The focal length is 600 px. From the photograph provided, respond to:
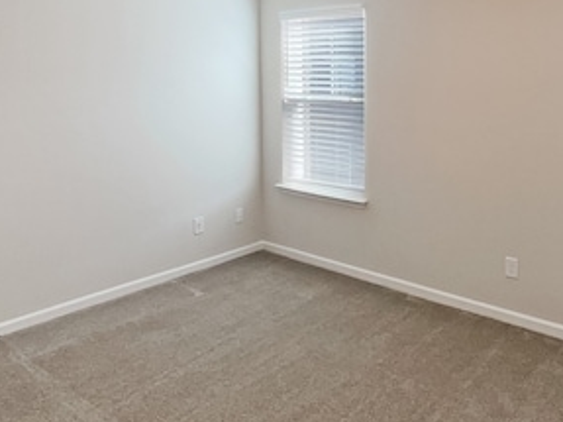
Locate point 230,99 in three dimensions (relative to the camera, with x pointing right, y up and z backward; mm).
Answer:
(-378, 908, -4993)

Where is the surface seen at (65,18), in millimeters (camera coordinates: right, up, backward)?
(-1300, 1196, -3999)

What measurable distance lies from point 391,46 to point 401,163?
0.81m

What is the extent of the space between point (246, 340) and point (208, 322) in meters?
0.39

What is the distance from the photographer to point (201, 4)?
4.68 m

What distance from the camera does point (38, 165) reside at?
3998mm

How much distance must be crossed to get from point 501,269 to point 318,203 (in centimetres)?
167

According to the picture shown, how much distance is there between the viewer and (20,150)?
3.92 metres

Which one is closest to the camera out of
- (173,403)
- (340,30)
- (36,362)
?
(173,403)

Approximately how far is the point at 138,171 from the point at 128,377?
1.70 meters

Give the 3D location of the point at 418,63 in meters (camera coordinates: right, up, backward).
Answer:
(0.93, 0.98, -3.88)

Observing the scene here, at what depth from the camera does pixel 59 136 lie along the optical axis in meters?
4.07

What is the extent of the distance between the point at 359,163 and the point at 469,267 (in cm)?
120

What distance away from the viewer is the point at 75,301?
425 centimetres

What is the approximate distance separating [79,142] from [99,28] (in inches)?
29.7

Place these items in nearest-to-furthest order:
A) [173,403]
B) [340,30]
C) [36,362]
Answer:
[173,403] → [36,362] → [340,30]

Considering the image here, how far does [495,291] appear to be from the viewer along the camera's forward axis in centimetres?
365

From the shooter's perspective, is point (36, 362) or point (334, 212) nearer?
point (36, 362)

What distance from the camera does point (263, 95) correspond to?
5.20 meters

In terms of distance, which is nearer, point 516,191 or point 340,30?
point 516,191

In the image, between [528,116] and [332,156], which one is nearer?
[528,116]

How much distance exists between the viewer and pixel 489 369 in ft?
9.96

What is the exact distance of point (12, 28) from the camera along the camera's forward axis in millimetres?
3799
